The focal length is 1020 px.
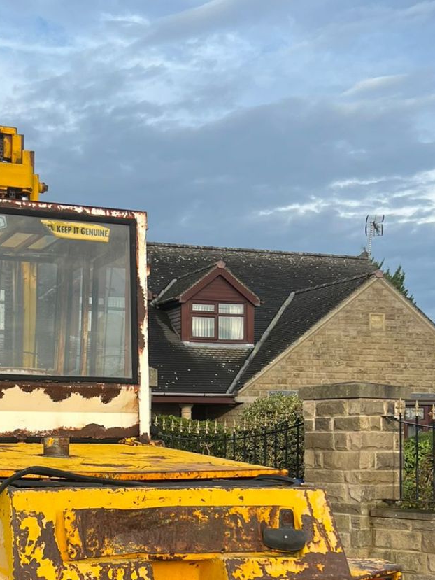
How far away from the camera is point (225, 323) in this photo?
96.0 feet

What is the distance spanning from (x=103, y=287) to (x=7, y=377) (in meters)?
0.65

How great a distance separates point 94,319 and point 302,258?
103 ft

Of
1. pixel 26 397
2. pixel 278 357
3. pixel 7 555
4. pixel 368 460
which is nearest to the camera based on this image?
pixel 7 555

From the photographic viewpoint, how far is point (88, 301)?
4.72 m

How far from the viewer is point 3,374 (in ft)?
14.5

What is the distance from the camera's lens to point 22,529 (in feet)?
9.11

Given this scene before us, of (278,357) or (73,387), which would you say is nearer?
(73,387)

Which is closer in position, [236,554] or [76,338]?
[236,554]

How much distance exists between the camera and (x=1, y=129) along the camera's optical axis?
22.9 ft

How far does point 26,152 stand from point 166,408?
2019 centimetres

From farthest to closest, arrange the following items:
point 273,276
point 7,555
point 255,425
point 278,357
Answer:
point 273,276
point 278,357
point 255,425
point 7,555

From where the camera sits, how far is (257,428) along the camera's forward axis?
11695 millimetres

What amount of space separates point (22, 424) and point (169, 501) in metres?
1.56

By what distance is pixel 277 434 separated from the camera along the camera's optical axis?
1097cm

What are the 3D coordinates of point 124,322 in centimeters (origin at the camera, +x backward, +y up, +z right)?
(-480, -15, -44)

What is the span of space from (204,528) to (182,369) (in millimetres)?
24318

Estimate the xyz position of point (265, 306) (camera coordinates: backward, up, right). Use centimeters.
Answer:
(-3142, -51, 144)

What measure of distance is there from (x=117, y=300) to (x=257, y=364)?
75.9ft

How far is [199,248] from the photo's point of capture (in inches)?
1339

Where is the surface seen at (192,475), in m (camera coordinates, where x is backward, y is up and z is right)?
(-3.37, -0.62, -0.08)

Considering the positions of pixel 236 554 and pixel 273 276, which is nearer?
pixel 236 554

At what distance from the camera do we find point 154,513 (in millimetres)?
2960
